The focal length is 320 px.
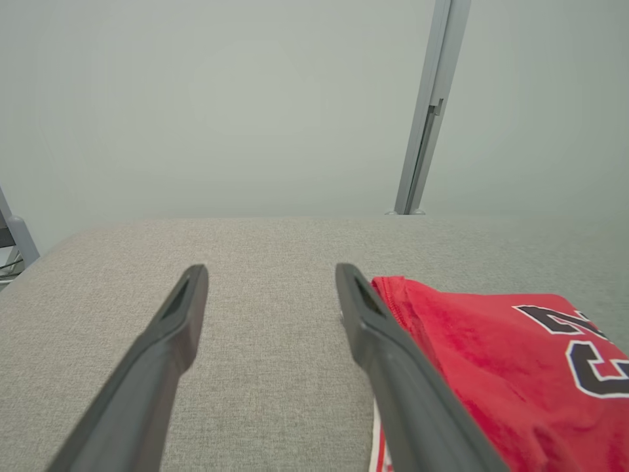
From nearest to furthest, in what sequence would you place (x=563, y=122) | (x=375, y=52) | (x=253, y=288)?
(x=253, y=288), (x=375, y=52), (x=563, y=122)

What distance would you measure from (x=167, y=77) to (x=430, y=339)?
2.355 ft

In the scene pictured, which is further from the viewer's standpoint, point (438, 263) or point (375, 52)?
point (375, 52)

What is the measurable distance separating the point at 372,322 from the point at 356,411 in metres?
0.18

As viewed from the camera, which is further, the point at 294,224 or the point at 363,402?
the point at 294,224

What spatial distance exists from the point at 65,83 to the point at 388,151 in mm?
744

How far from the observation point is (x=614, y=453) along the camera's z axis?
7.68 inches

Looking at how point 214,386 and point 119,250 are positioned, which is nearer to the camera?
point 214,386

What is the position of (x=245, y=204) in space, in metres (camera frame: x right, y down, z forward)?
(-0.179, -0.082, 0.829)

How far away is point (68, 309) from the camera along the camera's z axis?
0.30 m

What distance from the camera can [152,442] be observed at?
0.06 m

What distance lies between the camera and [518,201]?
0.91m

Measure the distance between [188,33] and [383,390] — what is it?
76.5cm

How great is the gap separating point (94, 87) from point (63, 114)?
0.340 ft

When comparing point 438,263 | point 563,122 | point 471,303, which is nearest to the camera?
point 471,303

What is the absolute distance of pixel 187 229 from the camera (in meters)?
0.47

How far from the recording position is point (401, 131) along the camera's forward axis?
30.78 inches

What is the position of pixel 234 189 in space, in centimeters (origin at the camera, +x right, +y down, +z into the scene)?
(-20.2, -11.8, 80.3)

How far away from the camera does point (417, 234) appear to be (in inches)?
18.54

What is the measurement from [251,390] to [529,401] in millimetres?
189

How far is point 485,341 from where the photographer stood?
0.24 metres

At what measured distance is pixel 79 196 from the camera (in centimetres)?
76.7

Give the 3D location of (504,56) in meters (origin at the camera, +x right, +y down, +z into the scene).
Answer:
(0.408, -0.385, 0.729)
